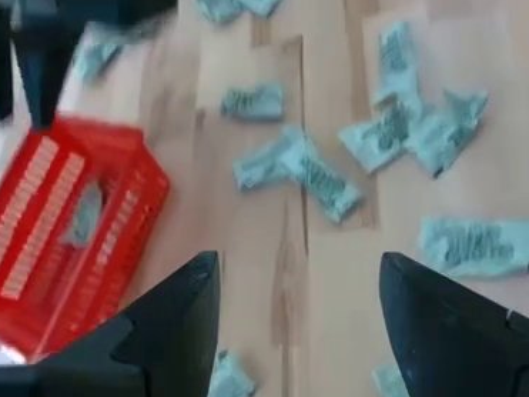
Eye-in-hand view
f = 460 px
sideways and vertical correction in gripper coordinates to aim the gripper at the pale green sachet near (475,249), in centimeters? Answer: 9.8 centimeters to the right, 5.0 centimeters down
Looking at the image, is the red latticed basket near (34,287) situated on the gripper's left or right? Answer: left
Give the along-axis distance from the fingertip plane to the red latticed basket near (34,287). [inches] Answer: approximately 8.0 inches
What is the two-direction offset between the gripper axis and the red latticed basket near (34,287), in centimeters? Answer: 18.0 centimeters to the left, 13.2 centimeters down
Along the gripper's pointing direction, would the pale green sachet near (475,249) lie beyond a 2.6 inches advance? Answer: yes
